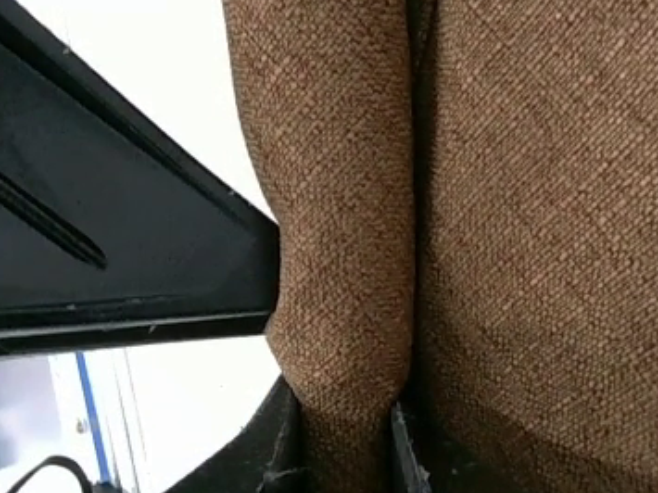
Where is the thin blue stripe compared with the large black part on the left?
The blue stripe is below the large black part.
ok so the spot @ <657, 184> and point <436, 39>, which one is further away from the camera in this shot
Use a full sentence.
Of the spot @ <657, 184> and point <436, 39>, the camera is farther from point <436, 39>.
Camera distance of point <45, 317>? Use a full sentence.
Point <45, 317> lies at roughly 12.0 centimetres from the camera.
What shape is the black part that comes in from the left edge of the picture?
It is a wedge that narrows to a blunt end toward the right.
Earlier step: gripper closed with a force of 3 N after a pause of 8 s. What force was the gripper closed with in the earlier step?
The gripper was closed with a force of 3 N.
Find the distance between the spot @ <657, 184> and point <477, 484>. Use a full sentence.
A string stretched from the spot @ <657, 184> to point <477, 484> would measure 4.6 centimetres.
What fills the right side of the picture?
It is brown fabric with a coarse woven texture.
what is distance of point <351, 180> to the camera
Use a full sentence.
The camera depth at point <351, 180> is 11.9 centimetres.
